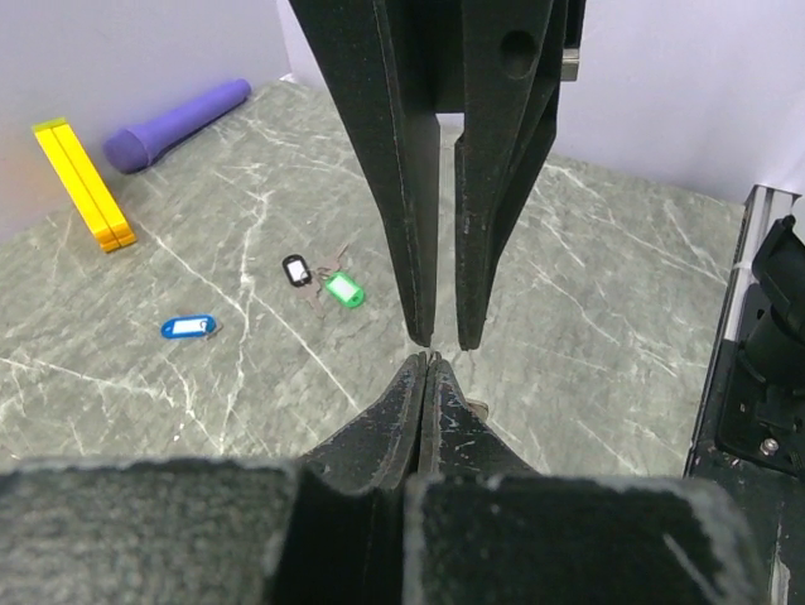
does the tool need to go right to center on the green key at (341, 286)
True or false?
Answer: False.
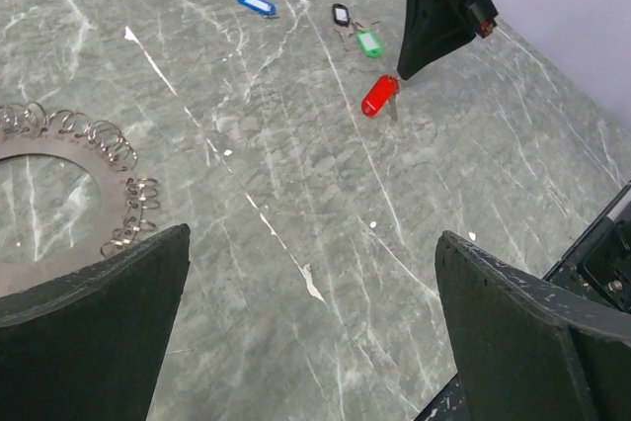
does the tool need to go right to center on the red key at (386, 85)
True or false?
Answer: True.
